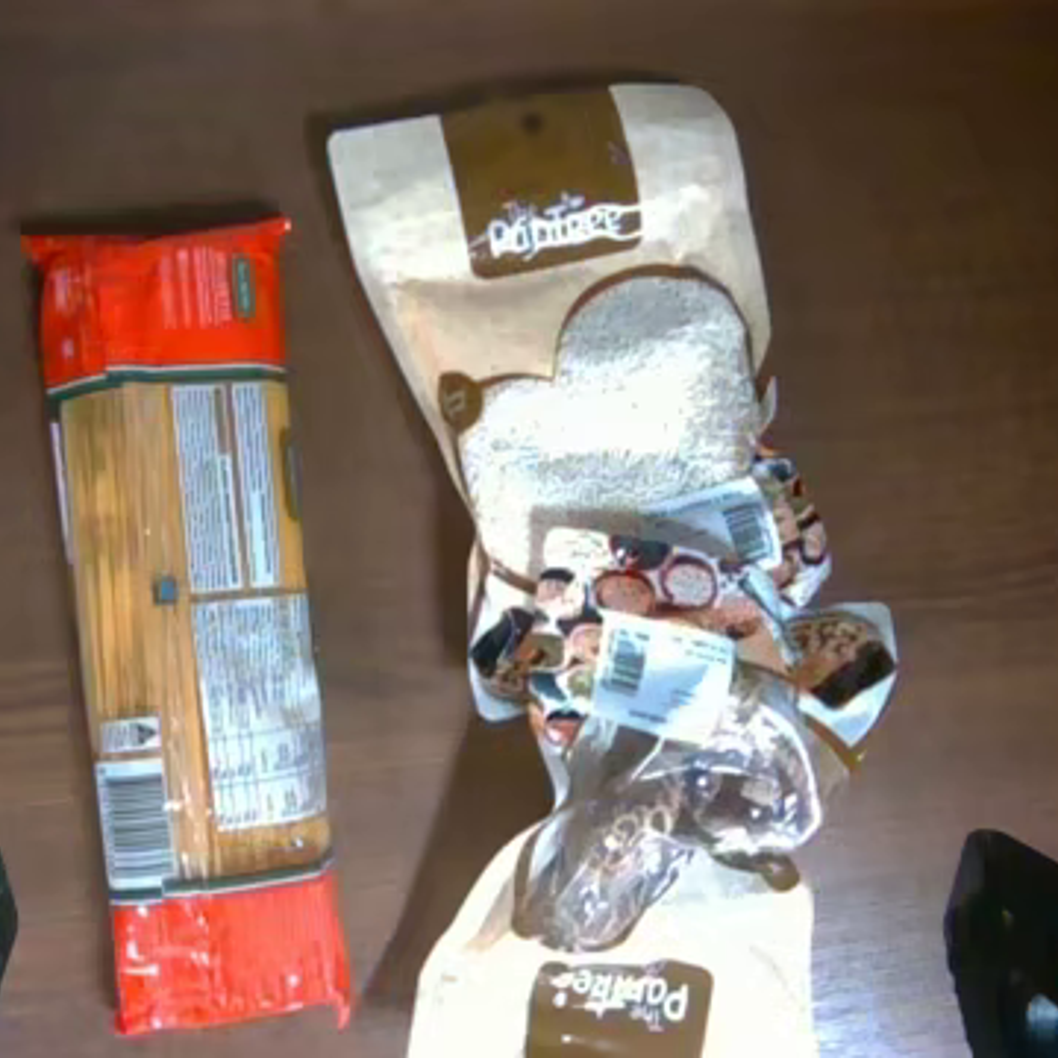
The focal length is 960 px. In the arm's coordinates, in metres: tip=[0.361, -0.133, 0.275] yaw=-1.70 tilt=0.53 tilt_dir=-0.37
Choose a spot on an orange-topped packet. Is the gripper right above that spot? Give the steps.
Orange-topped packet: at (160, 307)
Where the gripper would land: (383, 672)
Offset right in the image ≈ -0.083 m
Offset up in the image ≈ 0.132 m
Image right, in the arm's axes = (cos(yaw), sin(yaw)) = (cos(-1.70), sin(-1.70)) = (-0.129, -0.992)
Image up, in the arm's axes = (-sin(yaw), cos(yaw)) = (0.992, -0.129)
Move = offset right * image right + offset up * image up = -0.083 * (-0.129, -0.992) + 0.132 * (0.992, -0.129) = (0.142, 0.065) m
New position = tip + move = (0.361, -0.133) + (0.142, 0.065) = (0.503, -0.068) m
Distance to move = sqrt(0.142^2 + 0.065^2) = 0.156 m
Lined up (within 0.02 m)? 0.156 >= 0.02, so no
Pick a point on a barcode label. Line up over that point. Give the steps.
Barcode label: at (133, 821)
Where the gripper would land: (383, 672)
Offset right in the image ≈ -0.086 m
Offset up in the image ≈ -0.050 m
Image right, in the arm's axes = (cos(yaw), sin(yaw)) = (cos(-1.70), sin(-1.70)) = (-0.129, -0.992)
Image up, in the arm's axes = (-sin(yaw), cos(yaw)) = (0.992, -0.129)
Move = offset right * image right + offset up * image up = -0.086 * (-0.129, -0.992) + (-0.050) * (0.992, -0.129) = (-0.039, 0.092) m
New position = tip + move = (0.361, -0.133) + (-0.039, 0.092) = (0.322, -0.041) m
Distance to move = sqrt((-0.039)^2 + 0.092^2) = 0.100 m
Lined up before moving (within 0.02 m)? 0.100 >= 0.02, so no
